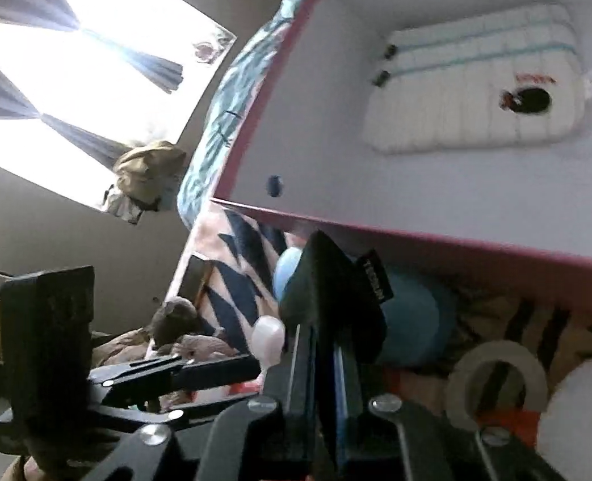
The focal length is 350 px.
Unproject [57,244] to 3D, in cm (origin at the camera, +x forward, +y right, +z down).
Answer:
(174.2, -142.5, 1.0)

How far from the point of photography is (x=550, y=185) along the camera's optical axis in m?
0.155

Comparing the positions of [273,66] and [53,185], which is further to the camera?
[53,185]

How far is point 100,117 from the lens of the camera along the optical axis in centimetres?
195.7

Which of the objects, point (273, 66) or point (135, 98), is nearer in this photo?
point (273, 66)

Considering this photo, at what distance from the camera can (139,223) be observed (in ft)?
6.485

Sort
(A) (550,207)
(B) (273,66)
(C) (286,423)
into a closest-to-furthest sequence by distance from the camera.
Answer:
1. (C) (286,423)
2. (A) (550,207)
3. (B) (273,66)

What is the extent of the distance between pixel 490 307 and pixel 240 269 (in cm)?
27.3

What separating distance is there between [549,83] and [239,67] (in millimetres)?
1088

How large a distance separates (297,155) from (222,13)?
2.308 m

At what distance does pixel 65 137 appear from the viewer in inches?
71.21

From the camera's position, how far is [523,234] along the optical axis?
0.163 meters

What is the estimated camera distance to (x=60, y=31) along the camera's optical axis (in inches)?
62.57

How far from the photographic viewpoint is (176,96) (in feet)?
7.140

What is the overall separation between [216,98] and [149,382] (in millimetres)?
1111

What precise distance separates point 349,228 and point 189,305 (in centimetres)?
32.5

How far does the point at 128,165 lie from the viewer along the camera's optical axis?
1.901 m

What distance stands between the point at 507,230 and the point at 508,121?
7.0cm

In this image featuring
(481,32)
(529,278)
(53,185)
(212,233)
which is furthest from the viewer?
(53,185)

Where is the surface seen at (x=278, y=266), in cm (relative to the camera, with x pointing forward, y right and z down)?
(28.2, -1.4, 2.1)

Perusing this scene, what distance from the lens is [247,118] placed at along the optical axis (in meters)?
0.258

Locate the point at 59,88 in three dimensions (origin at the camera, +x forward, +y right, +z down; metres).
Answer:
(1.724, -1.542, -0.982)

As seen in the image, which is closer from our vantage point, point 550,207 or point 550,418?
point 550,418
